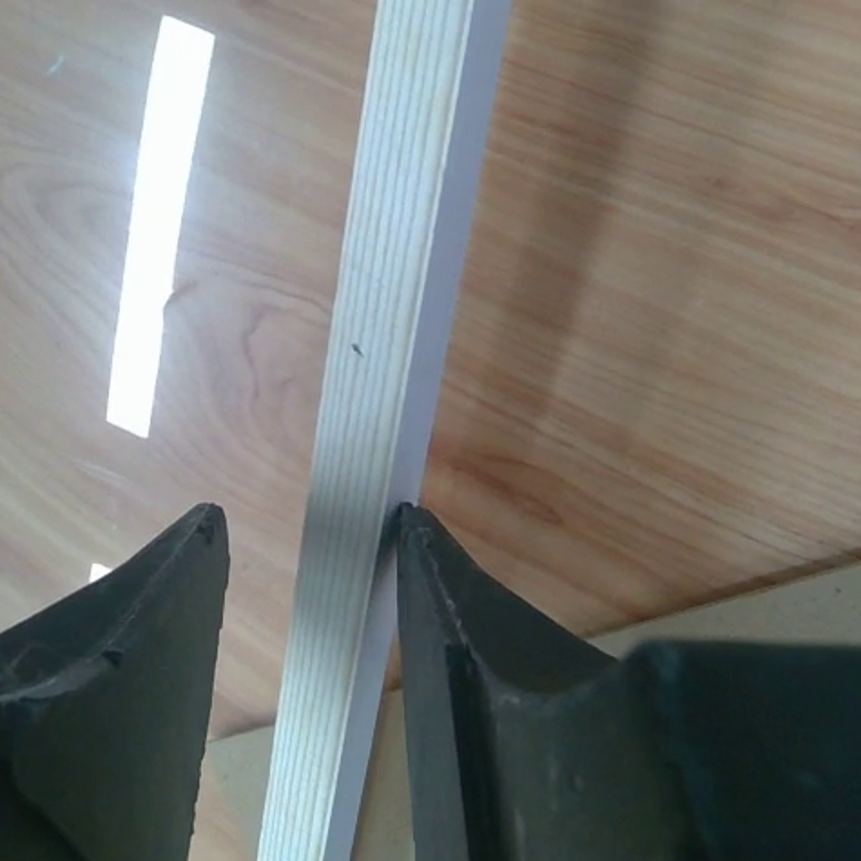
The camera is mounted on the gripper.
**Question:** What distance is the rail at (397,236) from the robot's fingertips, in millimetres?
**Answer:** Around 57 mm, I'd say.

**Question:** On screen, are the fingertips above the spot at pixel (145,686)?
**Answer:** Yes.

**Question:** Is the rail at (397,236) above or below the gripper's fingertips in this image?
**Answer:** In the image, the rail at (397,236) is above the gripper's fingertips.

